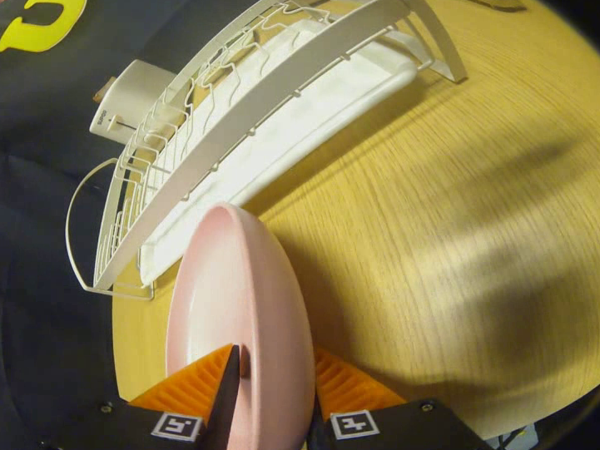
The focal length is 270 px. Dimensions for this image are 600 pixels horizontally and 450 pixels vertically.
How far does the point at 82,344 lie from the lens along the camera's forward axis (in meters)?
0.536

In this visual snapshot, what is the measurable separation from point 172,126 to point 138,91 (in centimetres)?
9.9

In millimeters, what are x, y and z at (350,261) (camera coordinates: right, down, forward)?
(27, 22, 142)

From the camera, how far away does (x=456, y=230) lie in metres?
0.110

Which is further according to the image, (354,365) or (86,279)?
(86,279)

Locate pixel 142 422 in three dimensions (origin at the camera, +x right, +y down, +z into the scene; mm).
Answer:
(-46, 69, 50)

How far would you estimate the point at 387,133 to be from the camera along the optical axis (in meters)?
0.146

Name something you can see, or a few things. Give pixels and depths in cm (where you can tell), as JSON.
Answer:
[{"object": "white dish rack", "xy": [264, 104]}, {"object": "light wooden tabletop", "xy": [480, 204], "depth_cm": 10.4}, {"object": "pink plate", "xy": [239, 320]}]

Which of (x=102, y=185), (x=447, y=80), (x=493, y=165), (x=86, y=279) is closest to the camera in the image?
(x=493, y=165)

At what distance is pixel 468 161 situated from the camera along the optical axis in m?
0.111

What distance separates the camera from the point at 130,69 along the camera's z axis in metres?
0.358

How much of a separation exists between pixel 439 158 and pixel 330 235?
0.256 ft

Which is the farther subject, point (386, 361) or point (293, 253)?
point (293, 253)

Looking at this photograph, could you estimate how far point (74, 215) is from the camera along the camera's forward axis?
0.703 meters

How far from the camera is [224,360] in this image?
0.112m

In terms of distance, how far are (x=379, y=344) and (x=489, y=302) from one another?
5.8cm

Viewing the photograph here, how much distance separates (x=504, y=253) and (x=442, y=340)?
51 mm

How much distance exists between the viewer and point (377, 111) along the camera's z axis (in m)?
0.154
